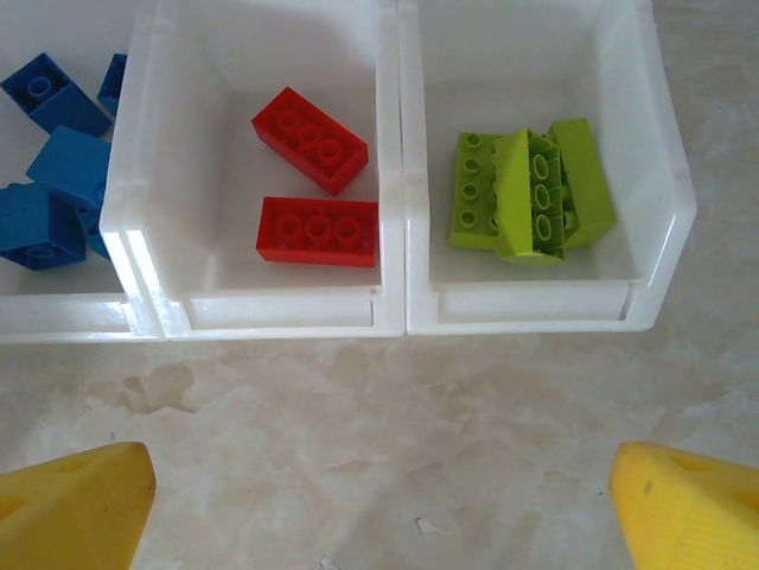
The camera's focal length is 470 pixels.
Measured against the blue brick at <109, 94>, does the lime green lego at <588, 210> sit left or right in the frame? right
The lime green lego at <588, 210> stays put; if you carried the blue lego at <45, 94> there, would you move it right or left across the image? right
After a forward step of 10 inches, would the gripper's fingertips sit beyond the lime green lego at <588, 210>? Yep
Tell me if the blue lego at <45, 94> is up or down from the lime green lego at <588, 210> in this photo. up
Vertically in the image, from the lime green lego at <588, 210> to the blue brick at <109, 94>: up or down? up
In the direction the gripper is pointing, would moving 3.7 inches take the fingertips beyond the blue brick at <109, 94>? Nope
